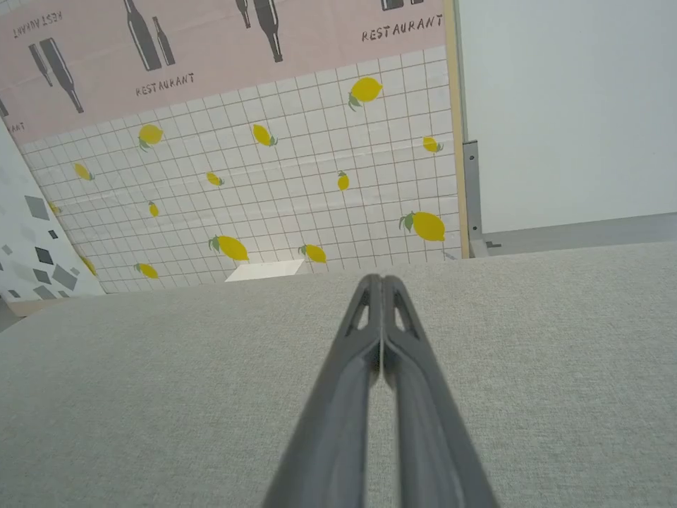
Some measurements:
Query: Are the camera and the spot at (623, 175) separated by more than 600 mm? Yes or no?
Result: yes
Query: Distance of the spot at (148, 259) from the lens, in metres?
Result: 1.196 m
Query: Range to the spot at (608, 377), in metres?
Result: 0.221 m
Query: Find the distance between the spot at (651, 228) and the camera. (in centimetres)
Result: 96.1 cm
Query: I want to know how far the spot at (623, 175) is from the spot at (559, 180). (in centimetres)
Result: 17.3 cm
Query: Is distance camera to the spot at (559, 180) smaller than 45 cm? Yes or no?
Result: no
